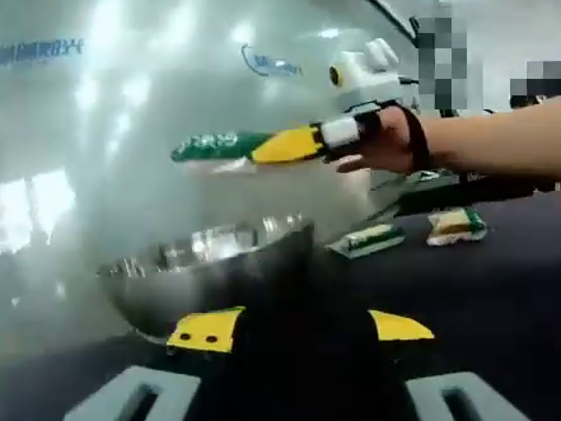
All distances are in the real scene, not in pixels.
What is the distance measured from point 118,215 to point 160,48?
35.7cm

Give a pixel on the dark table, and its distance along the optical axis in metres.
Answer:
(518, 288), 0.200 metres

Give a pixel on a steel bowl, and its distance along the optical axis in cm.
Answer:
[214,270], 19.8 cm

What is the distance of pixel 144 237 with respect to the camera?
1.395 ft

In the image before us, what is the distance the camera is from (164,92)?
0.468m

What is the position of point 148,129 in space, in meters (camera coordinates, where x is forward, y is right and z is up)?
(0.443, -0.249, 0.149)

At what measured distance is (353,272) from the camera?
43.5 centimetres

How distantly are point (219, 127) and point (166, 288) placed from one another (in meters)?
0.442

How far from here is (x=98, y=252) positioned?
363 millimetres

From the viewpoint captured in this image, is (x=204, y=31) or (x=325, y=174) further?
(x=325, y=174)

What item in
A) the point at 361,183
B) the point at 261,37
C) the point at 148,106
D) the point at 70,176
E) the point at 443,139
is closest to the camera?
the point at 443,139

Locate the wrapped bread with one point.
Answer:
(214,144)

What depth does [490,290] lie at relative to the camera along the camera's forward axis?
0.226 metres

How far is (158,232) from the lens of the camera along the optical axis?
1.459 feet

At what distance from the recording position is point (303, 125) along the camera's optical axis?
30.12 inches

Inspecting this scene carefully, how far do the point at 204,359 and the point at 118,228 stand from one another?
40.5cm

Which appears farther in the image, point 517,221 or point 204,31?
point 204,31

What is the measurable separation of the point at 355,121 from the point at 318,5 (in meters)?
1.120

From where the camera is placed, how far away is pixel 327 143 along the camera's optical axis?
0.233 m

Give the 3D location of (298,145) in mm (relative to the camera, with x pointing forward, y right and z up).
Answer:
(231, 15, 57)
